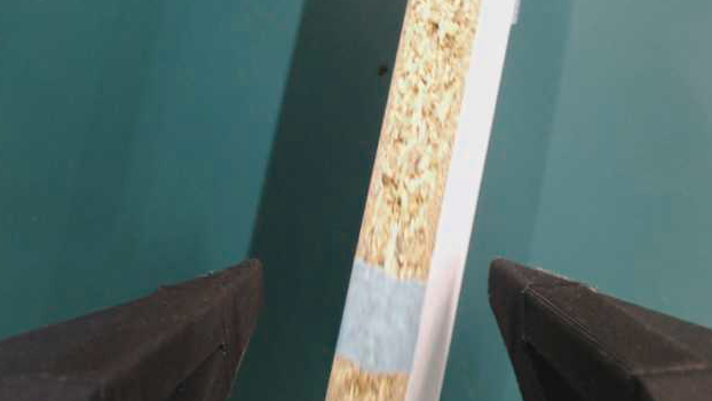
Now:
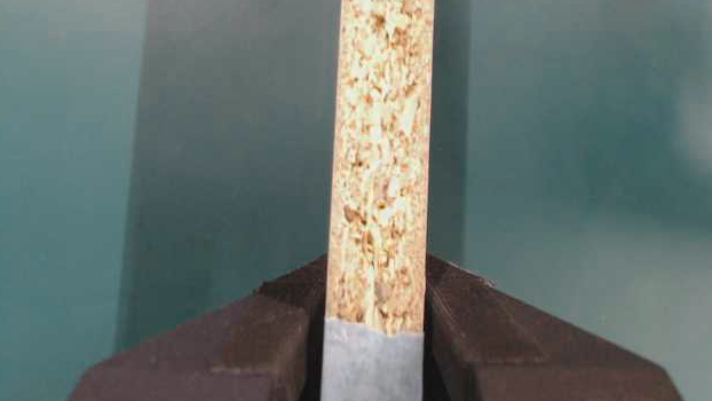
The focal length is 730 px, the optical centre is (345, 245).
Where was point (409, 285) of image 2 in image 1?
moved
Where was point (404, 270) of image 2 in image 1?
moved
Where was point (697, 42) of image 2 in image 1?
out of view
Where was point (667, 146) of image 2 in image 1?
out of view
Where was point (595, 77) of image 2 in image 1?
out of view
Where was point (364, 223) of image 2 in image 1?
moved
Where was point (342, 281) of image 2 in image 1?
moved
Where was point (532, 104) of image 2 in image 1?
out of view
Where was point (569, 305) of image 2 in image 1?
out of view
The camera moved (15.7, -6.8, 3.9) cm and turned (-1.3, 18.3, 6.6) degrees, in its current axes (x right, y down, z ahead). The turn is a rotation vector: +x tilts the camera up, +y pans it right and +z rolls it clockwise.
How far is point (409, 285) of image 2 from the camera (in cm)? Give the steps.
In image 1: it moved, so can't triangulate
Estimated depth: about 11.3 cm
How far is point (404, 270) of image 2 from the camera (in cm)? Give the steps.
In image 1: it moved, so can't triangulate
Estimated depth: about 11.2 cm
